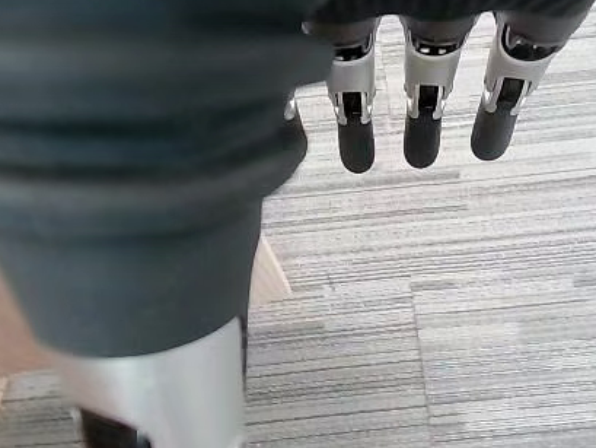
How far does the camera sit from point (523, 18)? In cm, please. 11.8 cm
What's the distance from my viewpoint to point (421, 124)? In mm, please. 181 mm
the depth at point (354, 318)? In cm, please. 56.6 cm
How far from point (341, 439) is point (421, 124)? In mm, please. 409 mm
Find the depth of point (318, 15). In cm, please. 9.7 cm
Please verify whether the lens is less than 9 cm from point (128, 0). Yes
